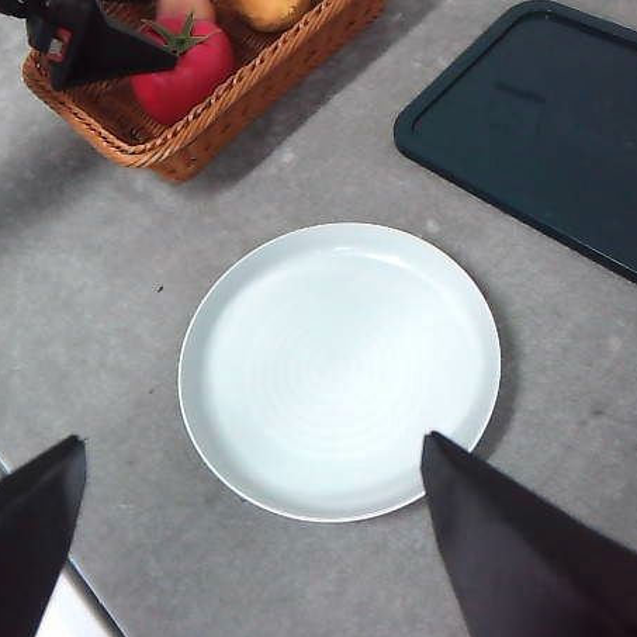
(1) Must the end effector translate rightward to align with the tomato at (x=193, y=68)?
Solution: no
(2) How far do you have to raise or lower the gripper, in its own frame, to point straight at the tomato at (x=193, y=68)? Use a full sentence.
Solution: The TCP, moving up or down in the tool frame to center on the tomato at (x=193, y=68), needs to go 6.3 centimetres up.
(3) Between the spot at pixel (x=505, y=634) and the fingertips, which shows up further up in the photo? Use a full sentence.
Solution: The fingertips are further up in the photo.
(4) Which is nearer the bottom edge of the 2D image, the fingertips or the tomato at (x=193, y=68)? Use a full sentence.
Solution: The fingertips are nearer the bottom of the 2D image than the tomato at (x=193, y=68).
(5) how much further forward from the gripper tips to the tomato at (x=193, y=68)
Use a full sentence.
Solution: Projected onto the approach axis, the distance from the fingertips to the tomato at (x=193, y=68) comes to 39.5 centimetres.
